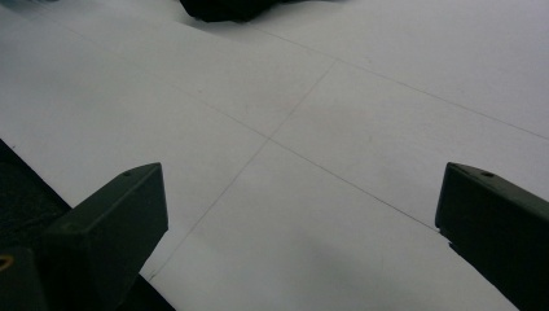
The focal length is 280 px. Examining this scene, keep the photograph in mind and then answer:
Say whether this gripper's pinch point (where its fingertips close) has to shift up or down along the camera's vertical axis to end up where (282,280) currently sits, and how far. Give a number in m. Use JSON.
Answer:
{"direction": "down", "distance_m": 0.059}

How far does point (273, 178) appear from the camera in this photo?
0.583ft

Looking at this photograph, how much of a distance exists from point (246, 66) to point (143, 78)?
8.8 centimetres

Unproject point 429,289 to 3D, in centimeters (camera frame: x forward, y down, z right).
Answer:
(13.8, 6.6, 7.7)

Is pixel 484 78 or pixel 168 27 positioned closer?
pixel 484 78

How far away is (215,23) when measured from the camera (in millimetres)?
266

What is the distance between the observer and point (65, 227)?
0.060m

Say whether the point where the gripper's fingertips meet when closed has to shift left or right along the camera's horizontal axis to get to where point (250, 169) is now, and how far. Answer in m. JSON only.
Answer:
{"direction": "left", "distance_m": 0.024}

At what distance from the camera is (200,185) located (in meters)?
0.179

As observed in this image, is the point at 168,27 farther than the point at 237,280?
Yes

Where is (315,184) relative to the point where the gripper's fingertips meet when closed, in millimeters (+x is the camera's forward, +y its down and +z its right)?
(61, 12, 16)

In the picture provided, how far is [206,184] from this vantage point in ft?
0.589

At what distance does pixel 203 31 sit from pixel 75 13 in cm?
15.3

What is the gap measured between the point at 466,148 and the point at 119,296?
0.644 feet

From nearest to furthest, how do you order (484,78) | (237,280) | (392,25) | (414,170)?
(237,280)
(414,170)
(484,78)
(392,25)

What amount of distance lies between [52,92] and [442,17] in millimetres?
341

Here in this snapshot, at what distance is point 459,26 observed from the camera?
0.237 metres

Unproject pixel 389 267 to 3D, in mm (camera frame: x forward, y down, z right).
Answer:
(145, 58, 59)

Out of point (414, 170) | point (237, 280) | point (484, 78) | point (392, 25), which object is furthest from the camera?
point (392, 25)

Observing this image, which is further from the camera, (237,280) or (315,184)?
(315,184)

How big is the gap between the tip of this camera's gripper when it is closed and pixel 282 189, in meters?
0.062

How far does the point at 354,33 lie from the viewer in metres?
0.243

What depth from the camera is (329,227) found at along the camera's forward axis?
159 mm

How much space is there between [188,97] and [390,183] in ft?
0.520

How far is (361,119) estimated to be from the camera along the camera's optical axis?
0.640ft

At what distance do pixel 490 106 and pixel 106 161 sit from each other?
267mm

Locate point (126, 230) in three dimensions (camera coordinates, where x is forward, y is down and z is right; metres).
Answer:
(0.072, 0.019, -0.038)
